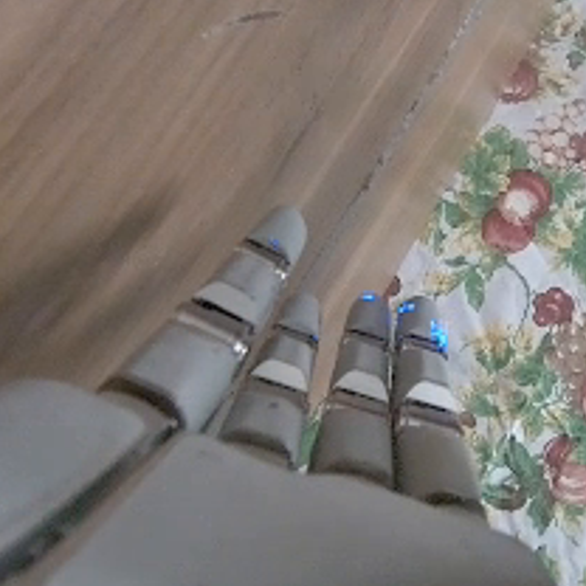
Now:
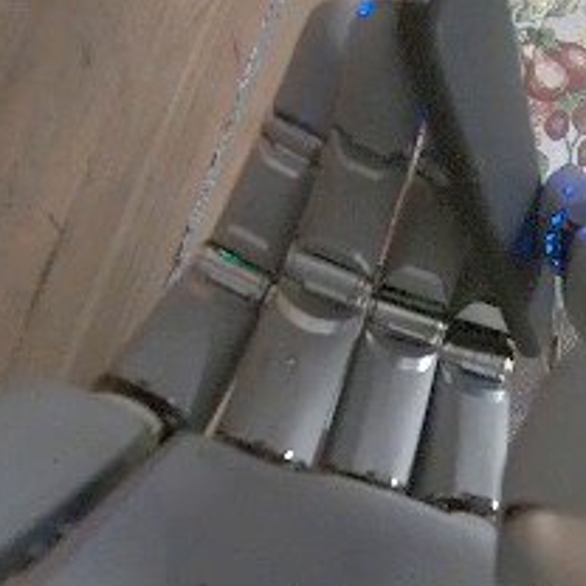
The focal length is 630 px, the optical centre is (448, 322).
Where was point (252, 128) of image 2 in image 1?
[444, 90]
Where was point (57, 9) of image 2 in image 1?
out of view
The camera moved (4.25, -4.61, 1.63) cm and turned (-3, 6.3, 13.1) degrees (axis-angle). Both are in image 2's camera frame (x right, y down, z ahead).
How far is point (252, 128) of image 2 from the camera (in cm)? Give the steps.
Match in image 1: (444, 90)
Lens distortion: small, but non-square pixels can throw off triangulation
Depth by eye ~ 41.8 cm
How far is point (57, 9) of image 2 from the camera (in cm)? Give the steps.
Match in image 1: out of view, so can't triangulate
Depth by eye ~ 20.0 cm
